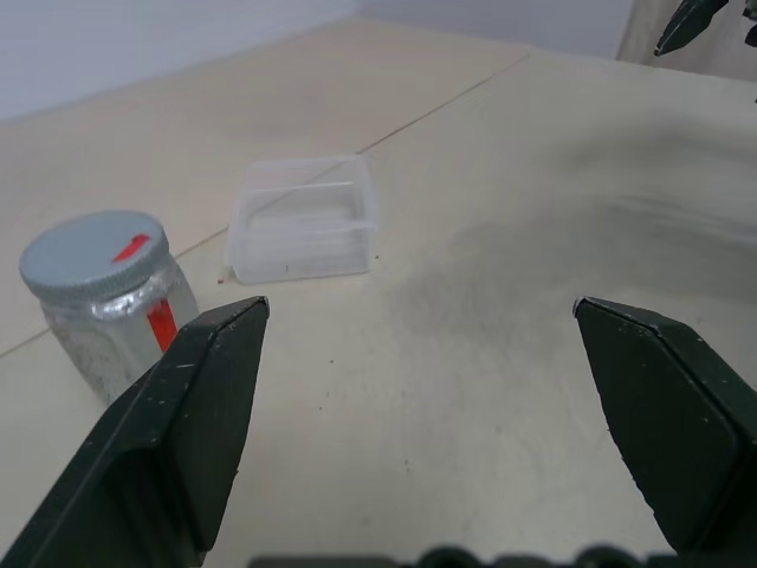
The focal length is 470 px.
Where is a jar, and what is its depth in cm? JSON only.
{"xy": [108, 301], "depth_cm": 17.5}
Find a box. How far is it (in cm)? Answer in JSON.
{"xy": [301, 219], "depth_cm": 35.0}
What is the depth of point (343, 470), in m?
0.21
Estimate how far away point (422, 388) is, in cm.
24.1
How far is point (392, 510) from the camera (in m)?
0.20
